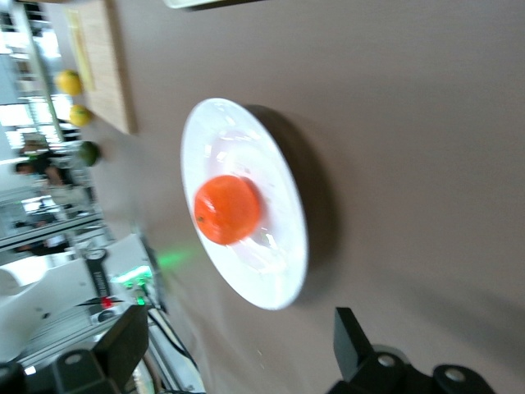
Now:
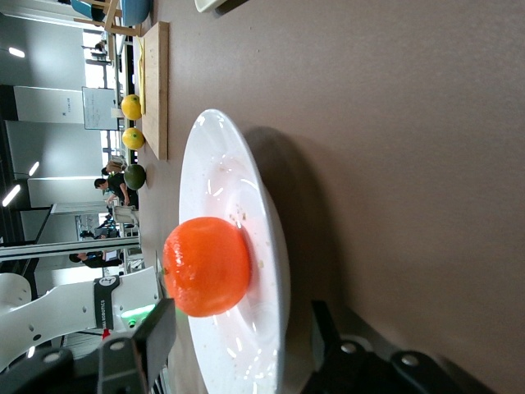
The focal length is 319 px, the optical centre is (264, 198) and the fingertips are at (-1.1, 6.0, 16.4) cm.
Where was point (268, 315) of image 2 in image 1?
[281, 231]
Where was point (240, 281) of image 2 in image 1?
[255, 215]
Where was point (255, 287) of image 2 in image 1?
[264, 218]
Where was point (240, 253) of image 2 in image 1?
[252, 196]
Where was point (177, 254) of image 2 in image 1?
[209, 204]
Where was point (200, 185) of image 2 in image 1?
[201, 154]
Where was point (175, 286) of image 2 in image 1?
[211, 226]
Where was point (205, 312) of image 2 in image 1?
[235, 238]
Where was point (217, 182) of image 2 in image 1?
[219, 149]
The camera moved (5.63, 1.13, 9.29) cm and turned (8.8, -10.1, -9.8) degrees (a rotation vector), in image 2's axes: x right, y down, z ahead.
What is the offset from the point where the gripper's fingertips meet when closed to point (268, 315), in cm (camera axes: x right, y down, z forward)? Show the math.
Same point in image 1: (281, 231)
Lens distortion: small
Without the rotation = (281, 231) rotated by (-8.8, 10.1, 9.8) degrees = (329, 291)
Disparity in x = 329 - 268 = 61 px
Pixels from centre = 329 - 264 = 65 px
Depth = (focal length · move right - pixels from centre · move ahead) / disparity = (319 · 5.63 - 65 · 9.29) / 61 = (1795.97 - 603.85) / 61 = 1192.12 / 61 = 19.5 cm
Right of the camera = (x - centre x) · depth / focal length = (268 - 264) · 19.5 / 319 = 0.2 cm
Down from the camera = (y - centre y) · depth / focal length = (315 - 198) · 19.5 / 319 = 7.2 cm
From the fingertips = (right, down, depth) - fingertips = (0.2, 7.2, 19.5) - (-1.1, 6.0, 16.4) = (1.3, 1.2, 3.1) cm
Between the fingers? no
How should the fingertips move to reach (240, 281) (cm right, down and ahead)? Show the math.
Same point in image 1: (255, 215)
Lens distortion: small
Without the rotation = (255, 215) rotated by (-8.8, 10.1, 9.8) degrees = (305, 268)
Disparity in x = 305 - 240 = 65 px
Pixels from centre = 305 - 264 = 41 px
Depth = (focal length · move right - pixels from centre · move ahead) / disparity = (319 · 5.63 - 41 · 9.29) / 65 = (1795.97 - 380.89) / 65 = 1415.08 / 65 = 21.8 cm
Right of the camera = (x - centre x) · depth / focal length = (240 - 264) · 21.8 / 319 = -1.6 cm
Down from the camera = (y - centre y) · depth / focal length = (281 - 198) · 21.8 / 319 = 5.7 cm
From the fingertips = (right, down, depth) - fingertips = (-1.6, 5.7, 21.8) - (-1.1, 6.0, 16.4) = (-0.5, -0.3, 5.4) cm
Between the fingers? no
